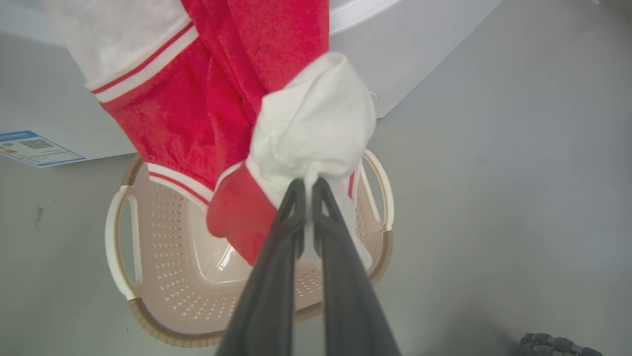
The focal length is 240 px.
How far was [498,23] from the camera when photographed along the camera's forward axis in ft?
2.49

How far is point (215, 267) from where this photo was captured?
0.38 metres

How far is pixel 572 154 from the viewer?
645 mm

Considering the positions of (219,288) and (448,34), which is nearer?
(448,34)

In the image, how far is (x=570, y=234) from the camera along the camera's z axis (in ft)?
1.84

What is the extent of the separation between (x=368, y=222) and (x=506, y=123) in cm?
55.2

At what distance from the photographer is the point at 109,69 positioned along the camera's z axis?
0.19 meters

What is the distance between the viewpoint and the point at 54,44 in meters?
0.18

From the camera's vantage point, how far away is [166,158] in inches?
8.91

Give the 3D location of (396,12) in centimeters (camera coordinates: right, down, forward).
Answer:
(8.2, -15.7, 24.1)

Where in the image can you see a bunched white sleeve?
(310,128)

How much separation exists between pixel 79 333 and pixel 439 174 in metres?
0.70

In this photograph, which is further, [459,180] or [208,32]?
[459,180]

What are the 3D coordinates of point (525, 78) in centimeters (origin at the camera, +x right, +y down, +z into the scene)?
(62.6, -27.0, 70.1)

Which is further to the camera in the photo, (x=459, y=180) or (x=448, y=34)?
(x=459, y=180)

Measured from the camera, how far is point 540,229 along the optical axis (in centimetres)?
54.8

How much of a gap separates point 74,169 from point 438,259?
2.245ft

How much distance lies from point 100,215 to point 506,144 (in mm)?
880
